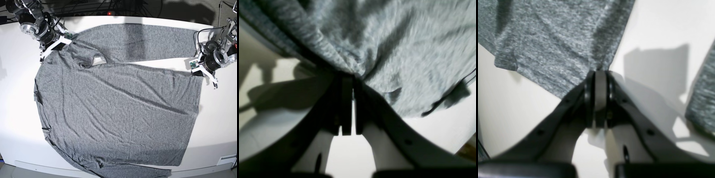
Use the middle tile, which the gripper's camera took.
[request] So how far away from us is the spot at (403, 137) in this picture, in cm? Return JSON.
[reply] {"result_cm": 6.1}
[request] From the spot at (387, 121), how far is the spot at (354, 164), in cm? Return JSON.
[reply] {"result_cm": 15.9}
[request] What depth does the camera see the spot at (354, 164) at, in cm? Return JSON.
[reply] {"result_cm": 20.0}
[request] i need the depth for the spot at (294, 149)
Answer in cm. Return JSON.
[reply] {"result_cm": 5.2}
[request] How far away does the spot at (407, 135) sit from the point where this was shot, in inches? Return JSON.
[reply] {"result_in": 2.5}
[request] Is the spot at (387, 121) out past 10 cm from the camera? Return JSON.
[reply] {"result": false}
